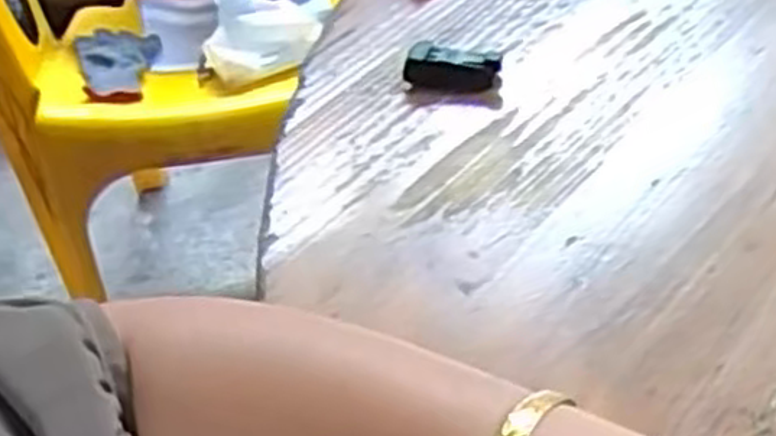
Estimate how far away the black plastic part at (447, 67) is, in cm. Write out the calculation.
Opposite edges: (403, 63), (499, 76)
True size ≈ 4.6 cm
Apparent size = √((499 - 403)² + (76 - 63)²) = 97 px
Focal length ≈ 990 px
Depth = focal length · true size / apparent size = 990 · 4.6 / 97 = 46.9 cm
